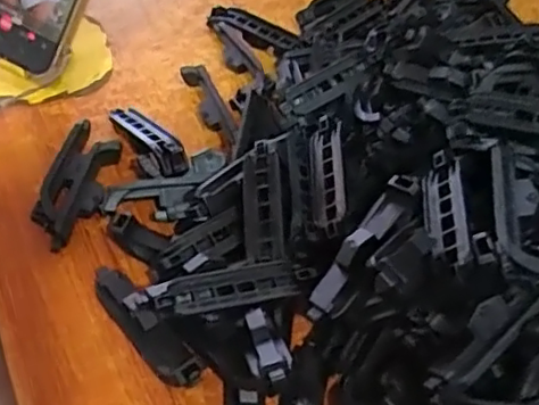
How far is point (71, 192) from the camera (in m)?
0.365
